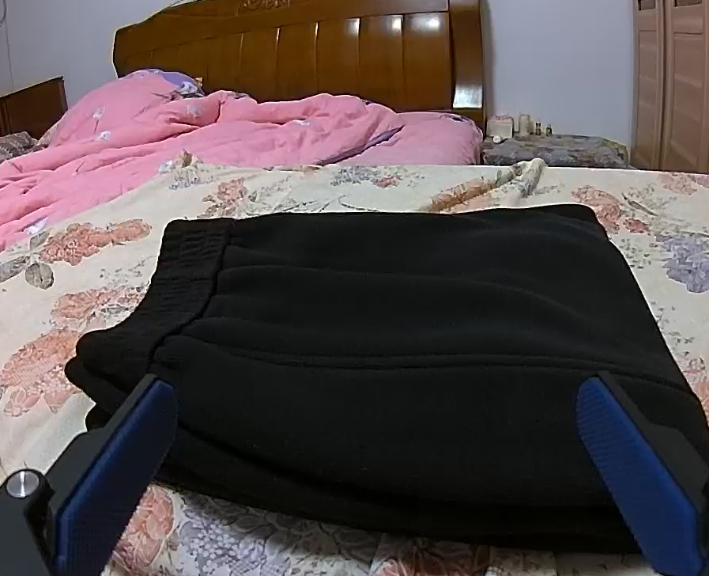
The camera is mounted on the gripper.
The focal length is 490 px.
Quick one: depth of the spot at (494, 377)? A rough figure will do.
Approximately 7 inches.
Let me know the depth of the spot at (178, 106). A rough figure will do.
56 inches from the camera.
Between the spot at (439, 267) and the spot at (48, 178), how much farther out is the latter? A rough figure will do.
The spot at (48, 178) sits 29 inches further back.
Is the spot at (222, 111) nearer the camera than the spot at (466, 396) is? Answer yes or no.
no
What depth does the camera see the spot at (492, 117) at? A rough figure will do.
It's roughly 70 inches from the lens.
